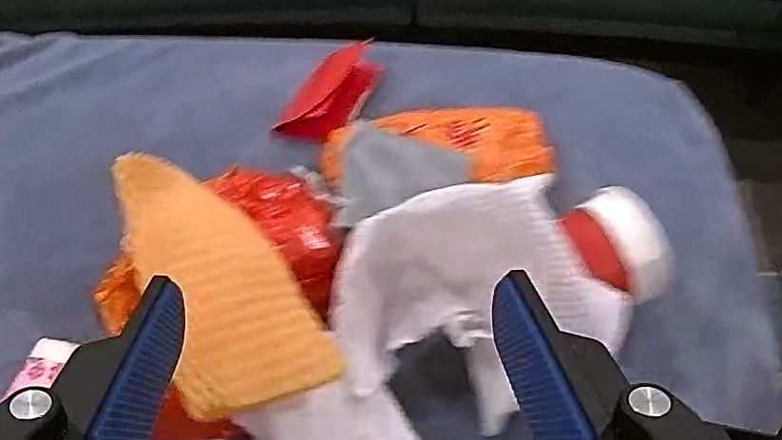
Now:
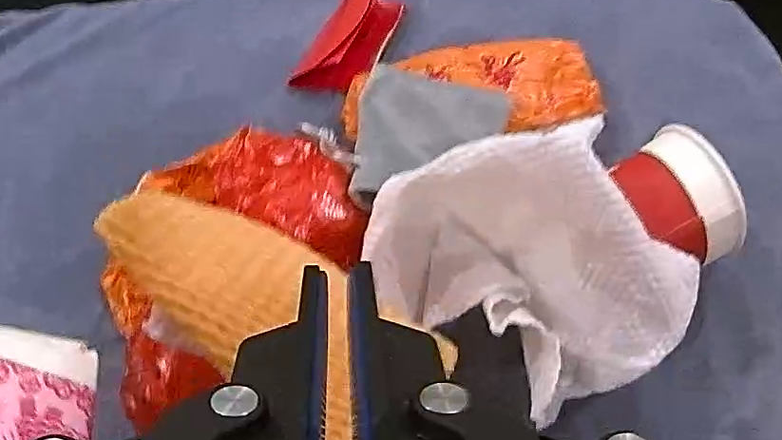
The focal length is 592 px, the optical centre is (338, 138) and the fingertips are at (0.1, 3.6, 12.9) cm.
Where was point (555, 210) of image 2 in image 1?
[505, 250]
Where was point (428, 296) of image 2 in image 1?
[390, 319]
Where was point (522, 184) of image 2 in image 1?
[478, 227]
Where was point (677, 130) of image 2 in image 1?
[618, 190]
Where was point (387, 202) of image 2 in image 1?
[359, 237]
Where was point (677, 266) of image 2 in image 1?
[607, 303]
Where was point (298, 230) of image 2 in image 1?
[284, 256]
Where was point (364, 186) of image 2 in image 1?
[343, 224]
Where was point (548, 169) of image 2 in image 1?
[501, 216]
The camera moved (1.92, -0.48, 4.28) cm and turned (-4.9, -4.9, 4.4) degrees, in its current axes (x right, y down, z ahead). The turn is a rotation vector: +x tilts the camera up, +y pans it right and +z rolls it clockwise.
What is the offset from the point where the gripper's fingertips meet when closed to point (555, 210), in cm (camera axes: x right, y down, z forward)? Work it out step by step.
Match in image 1: (505, 250)
Lens distortion: small
Without the rotation = (505, 250) rotated by (4.9, 4.9, -4.4) degrees = (565, 185)
Disparity in y = 185 − 210 = -25 px
Pixels from centre = 185 − 138 = 47 px
Depth = (focal length × move down − pixels from centre × move ahead) / disparity = (592 × (-0.48) − 47 × 4.28) / (-25) = (-284.16 − 201.16) / (-25) = -485.32 / (-25) = 19.4 cm
Right of the camera ≈ 7.5 cm
Down from the camera ≈ 2.5 cm
Offset = (right, down, depth) − fingertips = (7.5, 2.5, 19.4) − (0.1, 3.6, 12.9) = (7.4, -1.1, 6.5) cm
Would the fingertips close on that exact spot? no
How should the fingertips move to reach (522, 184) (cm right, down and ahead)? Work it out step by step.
Match in image 1: (478, 227)
Lens distortion: small
Without the rotation = (478, 227) rotated by (4.9, 4.9, -4.4) degrees = (536, 164)
Disparity in y = 164 − 184 = -20 px
Pixels from centre = 164 − 138 = 26 px
Depth = (focal length × move down − pixels from centre × move ahead) / disparity = (592 × (-0.48) − 26 × 4.28) / (-20) = (-284.16 − 111.28) / (-20) = -395.44 / (-20) = 19.8 cm
Right of the camera ≈ 6.4 cm
Down from the camera ≈ 1.6 cm
Offset = (right, down, depth) − fingertips = (6.4, 1.6, 19.8) − (0.1, 3.6, 12.9) = (6.3, -2.0, 6.9) cm
Would the fingertips close on that exact spot? no
